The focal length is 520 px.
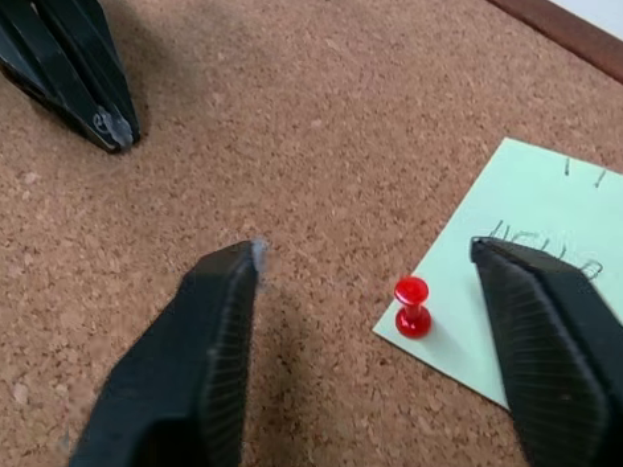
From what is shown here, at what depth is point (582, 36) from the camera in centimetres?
18.4

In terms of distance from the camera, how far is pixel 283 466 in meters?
0.098

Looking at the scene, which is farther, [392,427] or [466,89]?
[466,89]

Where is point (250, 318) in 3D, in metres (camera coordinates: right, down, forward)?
(-0.011, 0.016, 0.099)

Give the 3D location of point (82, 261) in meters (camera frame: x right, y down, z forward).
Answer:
(-0.057, 0.007, 0.130)

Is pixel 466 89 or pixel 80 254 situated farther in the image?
pixel 466 89

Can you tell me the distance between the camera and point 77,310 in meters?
0.121

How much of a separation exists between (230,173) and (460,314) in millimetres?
73

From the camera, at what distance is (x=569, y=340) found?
73 mm

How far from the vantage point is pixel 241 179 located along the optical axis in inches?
5.75

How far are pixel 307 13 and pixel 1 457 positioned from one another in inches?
6.94

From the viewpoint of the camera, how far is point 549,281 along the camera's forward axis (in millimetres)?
85

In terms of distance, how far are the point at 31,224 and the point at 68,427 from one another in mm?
60

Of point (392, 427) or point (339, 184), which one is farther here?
point (339, 184)

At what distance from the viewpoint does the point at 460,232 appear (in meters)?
0.131

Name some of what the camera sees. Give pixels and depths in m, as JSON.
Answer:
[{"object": "pale green note", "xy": [598, 229], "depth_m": 0.129}, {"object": "red pushpin", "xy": [412, 303], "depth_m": 0.103}]

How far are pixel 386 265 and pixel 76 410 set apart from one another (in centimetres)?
7.4

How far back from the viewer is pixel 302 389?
10.7 cm
